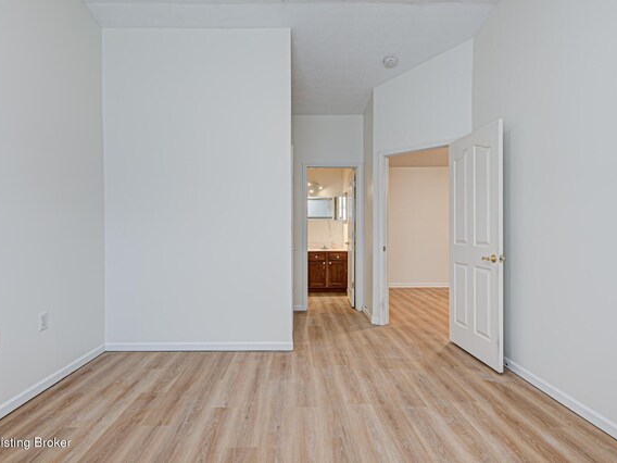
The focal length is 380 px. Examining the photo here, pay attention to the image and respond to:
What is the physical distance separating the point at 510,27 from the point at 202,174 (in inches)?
109

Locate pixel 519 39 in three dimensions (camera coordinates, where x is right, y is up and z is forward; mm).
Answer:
(1583, 1439, 2928)

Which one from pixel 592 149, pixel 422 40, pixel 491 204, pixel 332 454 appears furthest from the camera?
pixel 422 40

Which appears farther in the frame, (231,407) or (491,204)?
(491,204)

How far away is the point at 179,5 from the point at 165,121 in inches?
37.1

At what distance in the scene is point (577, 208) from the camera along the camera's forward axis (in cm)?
239

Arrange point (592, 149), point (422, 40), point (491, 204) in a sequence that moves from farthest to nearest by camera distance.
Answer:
point (422, 40) > point (491, 204) > point (592, 149)

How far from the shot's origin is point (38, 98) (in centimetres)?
257

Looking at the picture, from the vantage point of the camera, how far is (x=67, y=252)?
2.87 m

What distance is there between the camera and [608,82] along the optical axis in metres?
2.16

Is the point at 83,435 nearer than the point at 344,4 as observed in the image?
Yes

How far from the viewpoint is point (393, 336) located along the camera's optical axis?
399 centimetres

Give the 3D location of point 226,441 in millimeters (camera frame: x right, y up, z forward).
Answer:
(-427, -1091, 1983)

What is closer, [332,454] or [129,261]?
[332,454]

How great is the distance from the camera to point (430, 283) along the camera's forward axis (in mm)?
7573

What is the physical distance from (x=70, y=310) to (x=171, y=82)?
2.12m

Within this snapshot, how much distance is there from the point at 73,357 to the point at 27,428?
0.91 m

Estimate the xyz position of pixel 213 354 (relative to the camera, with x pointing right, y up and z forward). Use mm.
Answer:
(-838, -1084, 3354)

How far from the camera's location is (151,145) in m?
3.43

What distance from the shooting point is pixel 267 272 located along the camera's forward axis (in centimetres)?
349

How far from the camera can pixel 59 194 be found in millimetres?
2766

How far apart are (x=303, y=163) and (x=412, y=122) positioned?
1692 mm

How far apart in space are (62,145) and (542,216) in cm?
351
